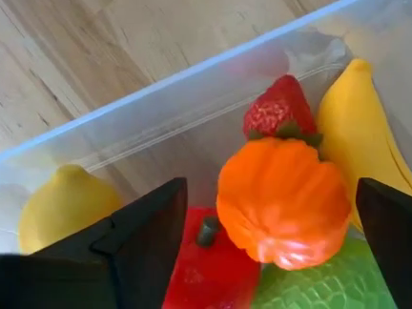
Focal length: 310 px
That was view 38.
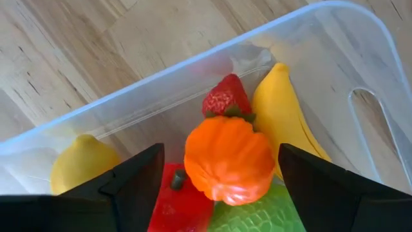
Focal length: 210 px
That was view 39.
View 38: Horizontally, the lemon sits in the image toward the left.
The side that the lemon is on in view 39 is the left.
